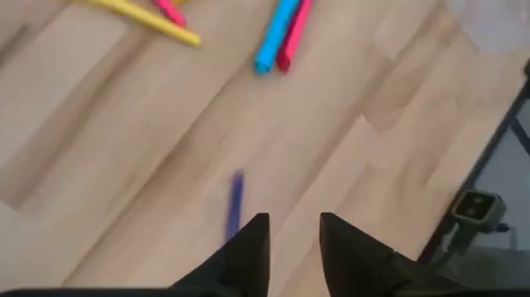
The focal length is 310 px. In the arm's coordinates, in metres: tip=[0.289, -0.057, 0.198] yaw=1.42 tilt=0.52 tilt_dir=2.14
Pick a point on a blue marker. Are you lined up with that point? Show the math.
Blue marker: at (264, 56)
Going straight down, the gripper lands at: (195, 191)
Offset right in the image ≈ 0.062 m
Offset up in the image ≈ 0.131 m
Image right, in the arm's axes = (cos(yaw), sin(yaw)) = (cos(1.42), sin(1.42)) = (0.150, 0.989)
Image up, in the arm's axes = (-sin(yaw), cos(yaw)) = (-0.989, 0.150)
Move = offset right * image right + offset up * image up = 0.062 * (0.150, 0.989) + 0.131 * (-0.989, 0.150) = (-0.120, 0.081) m
Goal = tip + move = (0.289, -0.057) + (-0.120, 0.081) = (0.169, 0.024) m
Length of the move = sqrt((-0.120)^2 + 0.081^2) = 0.145 m
Lined up (within 0.02 m)? 0.145 >= 0.02, so no
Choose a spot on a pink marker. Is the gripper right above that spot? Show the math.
Pink marker: at (290, 46)
Going straight down, the gripper lands at: (195, 191)
Offset right in the image ≈ 0.091 m
Offset up in the image ≈ 0.144 m
Image right, in the arm's axes = (cos(yaw), sin(yaw)) = (cos(1.42), sin(1.42)) = (0.150, 0.989)
Image up, in the arm's axes = (-sin(yaw), cos(yaw)) = (-0.989, 0.150)
Move = offset right * image right + offset up * image up = 0.091 * (0.150, 0.989) + 0.144 * (-0.989, 0.150) = (-0.129, 0.112) m
Goal = tip + move = (0.289, -0.057) + (-0.129, 0.112) = (0.160, 0.055) m
Length of the move = sqrt((-0.129)^2 + 0.112^2) = 0.171 m
Lined up (within 0.02 m)? 0.171 >= 0.02, so no
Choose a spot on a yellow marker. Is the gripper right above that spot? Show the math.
Yellow marker: at (185, 34)
Going straight down, the gripper lands at: (195, 191)
Offset right in the image ≈ -0.011 m
Offset up in the image ≈ 0.143 m
Image right, in the arm's axes = (cos(yaw), sin(yaw)) = (cos(1.42), sin(1.42)) = (0.150, 0.989)
Image up, in the arm's axes = (-sin(yaw), cos(yaw)) = (-0.989, 0.150)
Move = offset right * image right + offset up * image up = -0.011 * (0.150, 0.989) + 0.143 * (-0.989, 0.150) = (-0.143, 0.011) m
Goal = tip + move = (0.289, -0.057) + (-0.143, 0.011) = (0.146, -0.046) m
Length of the move = sqrt((-0.143)^2 + 0.011^2) = 0.143 m
Lined up (within 0.02 m)? 0.143 >= 0.02, so no
